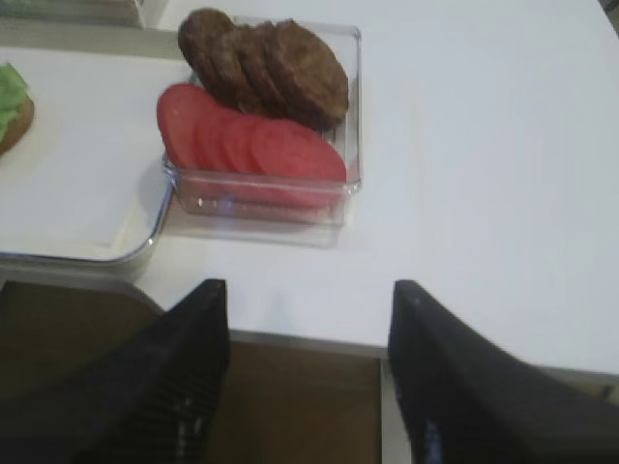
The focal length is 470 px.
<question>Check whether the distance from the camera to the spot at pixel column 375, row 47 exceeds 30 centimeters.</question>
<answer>Yes.</answer>
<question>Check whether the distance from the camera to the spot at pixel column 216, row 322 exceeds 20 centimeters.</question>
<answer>No.</answer>
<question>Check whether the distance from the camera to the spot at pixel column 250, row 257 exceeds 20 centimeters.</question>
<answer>Yes.</answer>
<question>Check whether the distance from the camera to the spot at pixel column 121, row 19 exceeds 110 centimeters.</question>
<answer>No.</answer>
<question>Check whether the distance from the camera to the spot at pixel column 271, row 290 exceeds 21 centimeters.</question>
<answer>Yes.</answer>
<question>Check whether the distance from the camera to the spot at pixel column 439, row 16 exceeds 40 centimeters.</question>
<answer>Yes.</answer>
